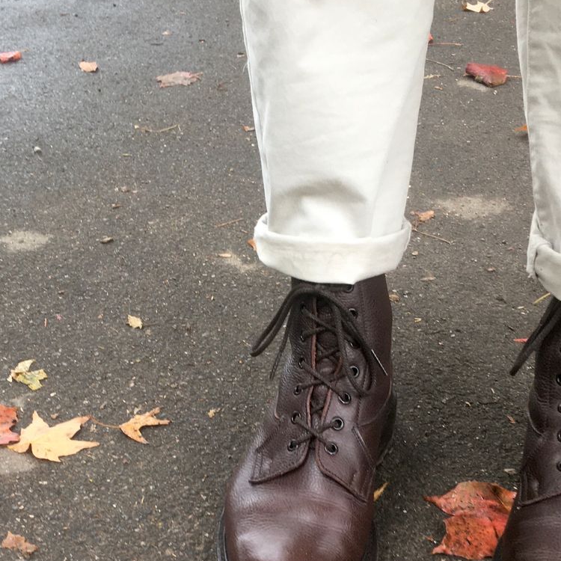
the rolled pant cuff at pixel <330, 255> distance from viewpoint: 101.6 cm.
camera-to-brown leather boot at pixel <311, 469> distance: 105.4 cm.
